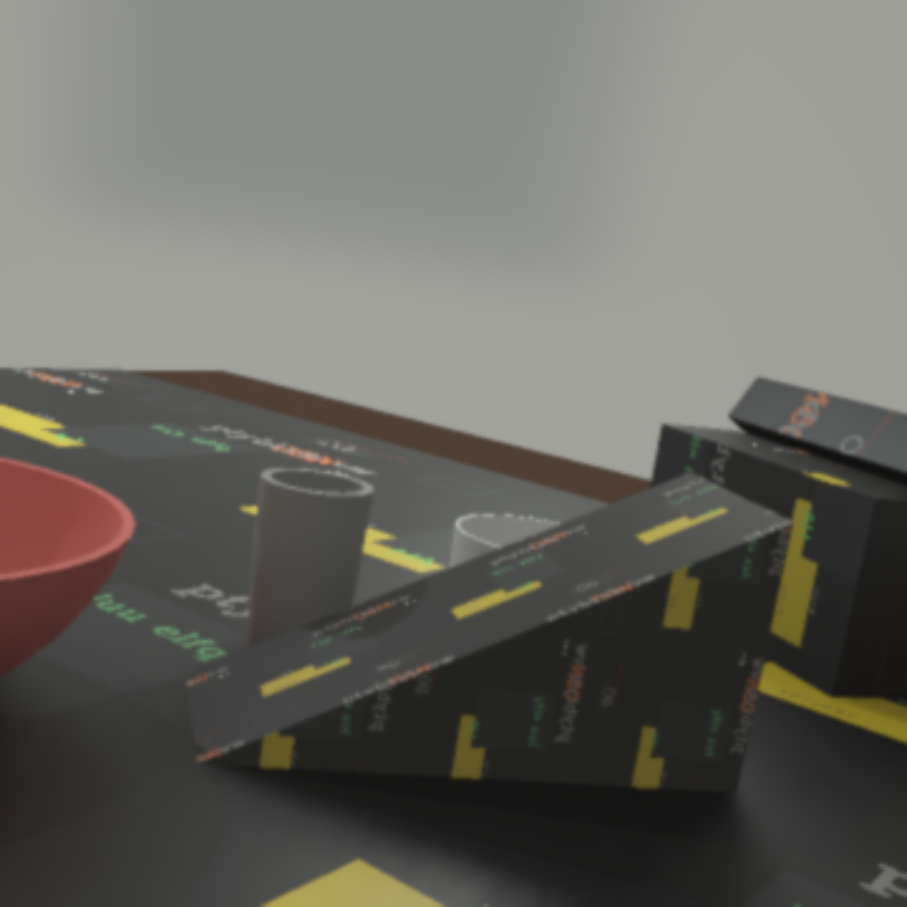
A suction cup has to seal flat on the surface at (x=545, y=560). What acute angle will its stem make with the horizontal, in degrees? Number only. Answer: 63
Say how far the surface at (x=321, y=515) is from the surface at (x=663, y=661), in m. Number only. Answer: 0.112
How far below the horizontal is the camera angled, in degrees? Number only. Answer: 9
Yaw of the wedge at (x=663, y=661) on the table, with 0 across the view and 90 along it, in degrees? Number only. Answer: 15
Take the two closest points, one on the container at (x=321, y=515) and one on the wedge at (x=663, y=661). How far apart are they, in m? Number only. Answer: 0.012
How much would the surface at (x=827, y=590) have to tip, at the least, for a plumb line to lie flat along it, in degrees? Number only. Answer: 0
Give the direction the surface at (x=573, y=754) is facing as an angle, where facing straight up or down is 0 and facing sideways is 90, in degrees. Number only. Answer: 90
